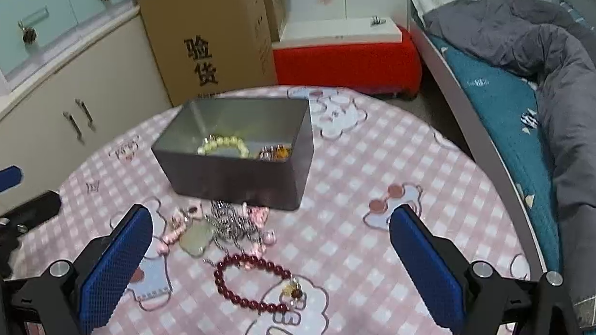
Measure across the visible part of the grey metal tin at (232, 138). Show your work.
Actual size ≈ 11.7 cm
Opposite edges: (231, 203), (234, 95)
Size in the image = √((234 - 231)² + (203 - 95)²) = 108 px
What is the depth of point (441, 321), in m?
0.059
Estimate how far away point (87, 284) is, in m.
0.060
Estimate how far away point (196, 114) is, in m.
0.349
